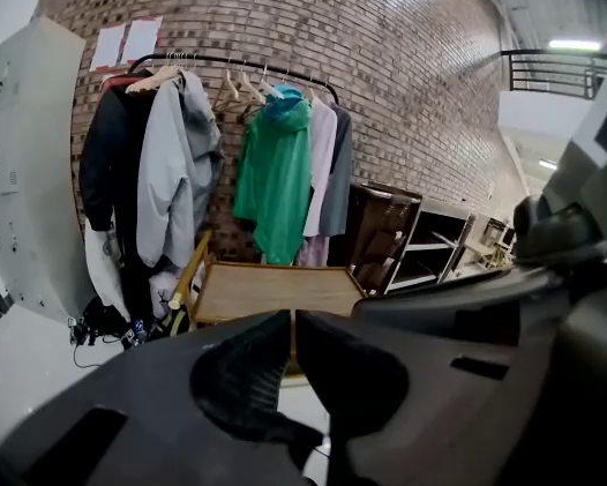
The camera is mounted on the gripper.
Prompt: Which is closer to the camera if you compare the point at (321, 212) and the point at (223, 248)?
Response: point at (321, 212)

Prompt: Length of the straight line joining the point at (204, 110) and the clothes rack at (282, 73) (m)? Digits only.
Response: 0.399

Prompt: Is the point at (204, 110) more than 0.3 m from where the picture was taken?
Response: yes

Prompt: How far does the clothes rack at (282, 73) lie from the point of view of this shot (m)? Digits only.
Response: 0.585

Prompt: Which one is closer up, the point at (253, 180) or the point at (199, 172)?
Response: point at (199, 172)

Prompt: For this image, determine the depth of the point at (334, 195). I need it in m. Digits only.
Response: 0.690

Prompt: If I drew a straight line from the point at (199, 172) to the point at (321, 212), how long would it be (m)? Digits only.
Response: 0.588

